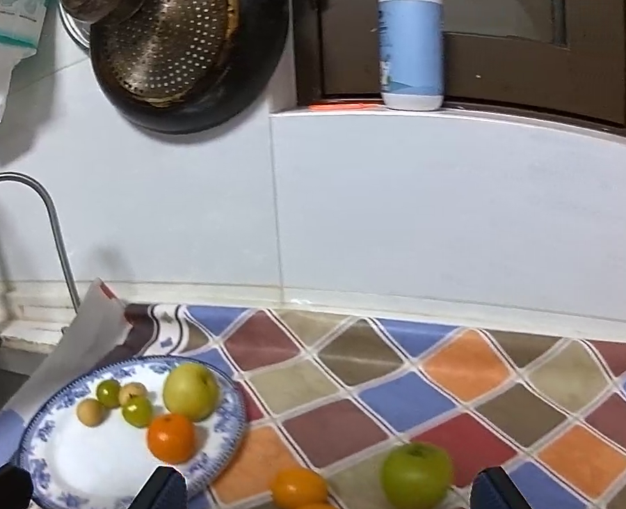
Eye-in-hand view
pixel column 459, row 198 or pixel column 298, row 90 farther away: pixel column 298, row 90
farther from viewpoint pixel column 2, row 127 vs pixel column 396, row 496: pixel column 2, row 127
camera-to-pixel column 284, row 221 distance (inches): 17.5
